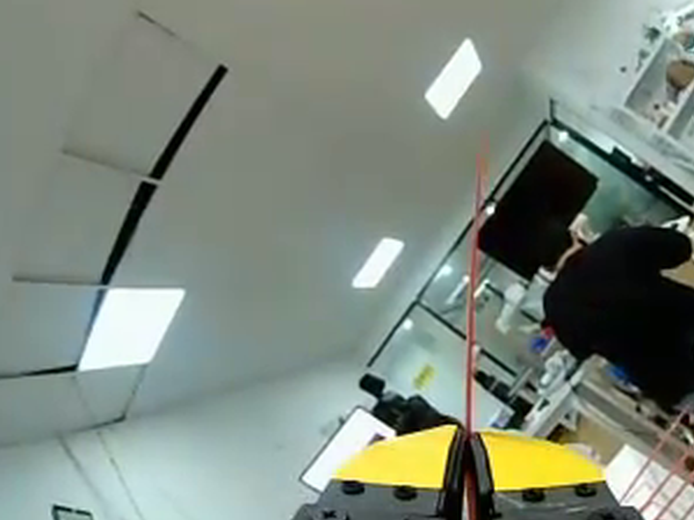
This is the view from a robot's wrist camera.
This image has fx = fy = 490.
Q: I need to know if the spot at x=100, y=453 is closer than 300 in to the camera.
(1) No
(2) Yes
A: (2) Yes
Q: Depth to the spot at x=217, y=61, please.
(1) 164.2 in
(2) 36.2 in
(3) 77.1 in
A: (3) 77.1 in
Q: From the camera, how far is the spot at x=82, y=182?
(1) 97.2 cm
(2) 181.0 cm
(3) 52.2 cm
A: (2) 181.0 cm
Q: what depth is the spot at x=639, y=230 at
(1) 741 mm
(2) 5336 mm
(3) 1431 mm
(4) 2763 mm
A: (3) 1431 mm
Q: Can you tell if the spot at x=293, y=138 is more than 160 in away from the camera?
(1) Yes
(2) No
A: (2) No
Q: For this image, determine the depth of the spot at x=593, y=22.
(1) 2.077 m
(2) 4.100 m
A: (2) 4.100 m
